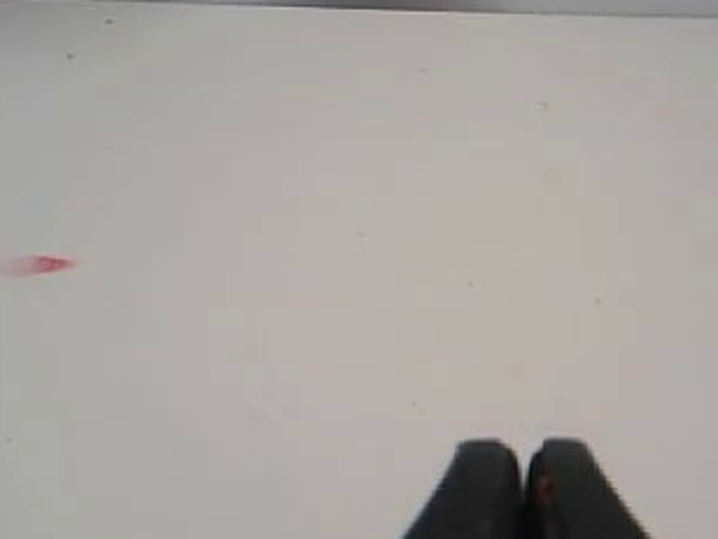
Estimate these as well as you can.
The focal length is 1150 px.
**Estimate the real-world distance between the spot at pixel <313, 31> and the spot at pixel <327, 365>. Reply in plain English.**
The real-world distance between the spot at pixel <313, 31> and the spot at pixel <327, 365> is approximately 32.6 cm.

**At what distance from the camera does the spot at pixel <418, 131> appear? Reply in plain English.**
From where the picture was taken, the spot at pixel <418, 131> is about 58.3 cm away.

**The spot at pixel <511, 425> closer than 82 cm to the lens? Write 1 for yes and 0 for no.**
1

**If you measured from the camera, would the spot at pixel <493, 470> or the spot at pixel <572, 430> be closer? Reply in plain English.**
Of the spot at pixel <493, 470> and the spot at pixel <572, 430>, the lower depth value goes to the spot at pixel <493, 470>.

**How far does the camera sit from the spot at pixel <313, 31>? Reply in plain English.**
The z-distance from the camera to the spot at pixel <313, 31> is 70.1 cm.

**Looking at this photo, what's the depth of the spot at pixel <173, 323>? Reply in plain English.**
The spot at pixel <173, 323> has a depth from the camera of 45.8 cm.

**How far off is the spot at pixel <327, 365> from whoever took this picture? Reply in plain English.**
Relative to the camera, the spot at pixel <327, 365> sits at a depth of 42.9 cm.

